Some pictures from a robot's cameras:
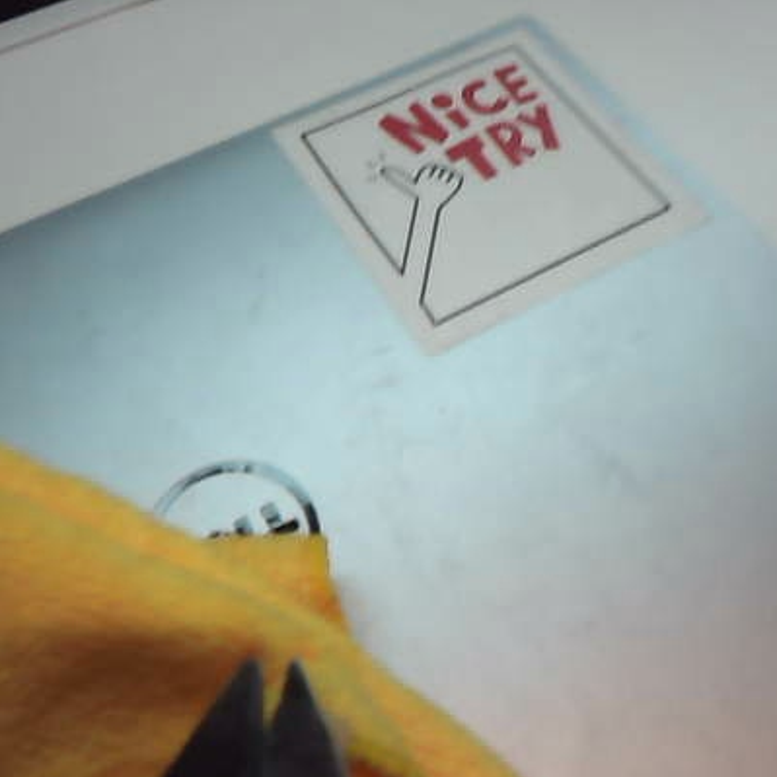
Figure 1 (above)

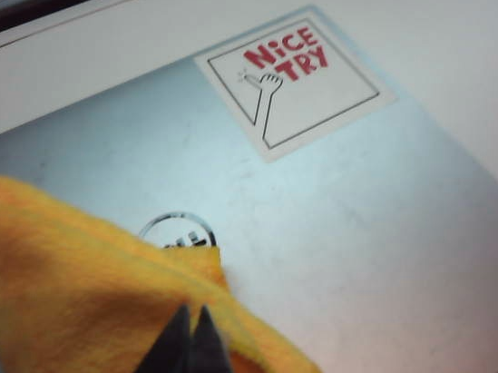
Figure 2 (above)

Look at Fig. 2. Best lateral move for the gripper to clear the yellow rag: right.
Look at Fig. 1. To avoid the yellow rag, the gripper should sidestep right.
